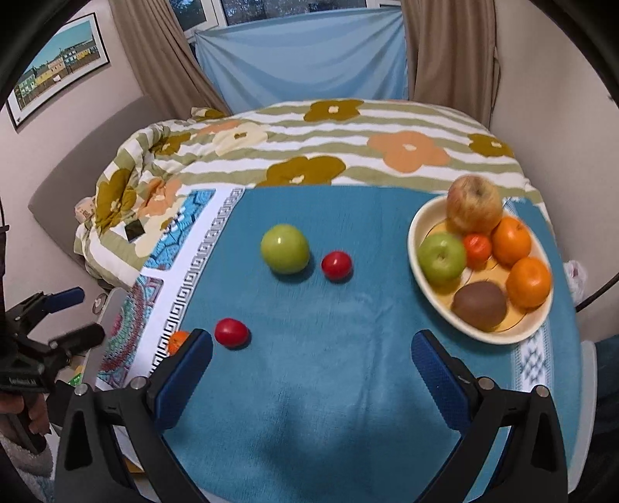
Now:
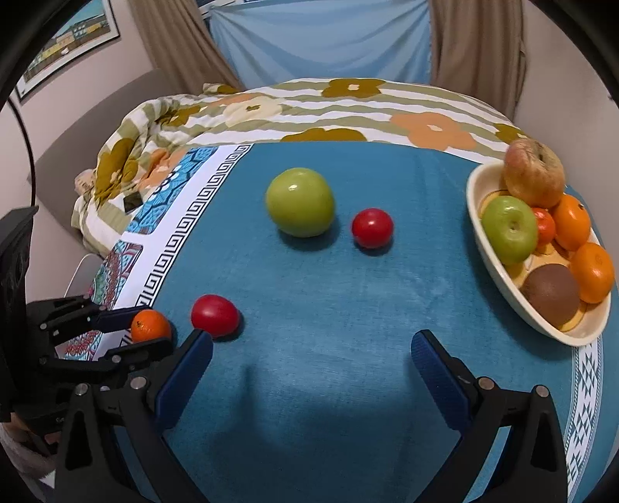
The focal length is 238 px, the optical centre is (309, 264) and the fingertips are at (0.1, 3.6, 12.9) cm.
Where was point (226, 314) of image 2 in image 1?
[239, 331]
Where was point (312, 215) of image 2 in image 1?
[293, 259]
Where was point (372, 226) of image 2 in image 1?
[336, 264]
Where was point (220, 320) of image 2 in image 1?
[235, 336]
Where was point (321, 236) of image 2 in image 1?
[301, 272]
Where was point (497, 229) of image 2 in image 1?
[427, 261]
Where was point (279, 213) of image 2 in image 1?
[271, 259]
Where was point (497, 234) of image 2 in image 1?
[427, 264]
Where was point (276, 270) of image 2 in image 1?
[271, 297]
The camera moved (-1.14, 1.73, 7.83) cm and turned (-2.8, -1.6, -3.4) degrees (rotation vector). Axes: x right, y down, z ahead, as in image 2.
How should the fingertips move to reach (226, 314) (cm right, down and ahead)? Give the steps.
In image 1: (239, 331)
Lens distortion: too large to triangulate
Estimated depth ≈ 14.8 cm
Right of the camera ≈ -5.5 cm
Down from the camera ≈ 3.3 cm
From the fingertips = (right, down, depth) − fingertips = (-5.5, 3.3, 14.8) − (0.1, 3.6, 12.9) = (-5.6, -0.3, 1.9) cm
Between the fingers? no
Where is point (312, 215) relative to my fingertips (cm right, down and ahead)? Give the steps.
In image 1: (293, 259)
Lens distortion: small
Corrected for the turn = (293, 259) rotated by (2.8, 1.6, 3.4) degrees = (300, 247)
Shift in y = 247 − 215 = 32 px
Pixels from centre = 247 − 264 = -17 px
Depth = (focal length × move down − pixels from centre × move ahead) ÷ shift = (238 × 1.73 − (-17) × 7.83) ÷ 32 = (411.74 − (-133.11)) ÷ 32 = 544.85 ÷ 32 = 17.0 cm
Right of the camera = (x − centre x) × depth ÷ focal length = (312 − 309) × 17.0 ÷ 238 = 0.2 cm
Down from the camera = (y − centre y) × depth ÷ focal length = (215 − 264) × 17.0 ÷ 238 = -3.5 cm
From the fingertips = (right, down, depth) − fingertips = (0.2, -3.5, 17.0) − (0.1, 3.6, 12.9) = (0.1, -7.1, 4.1) cm
Between the fingers? no
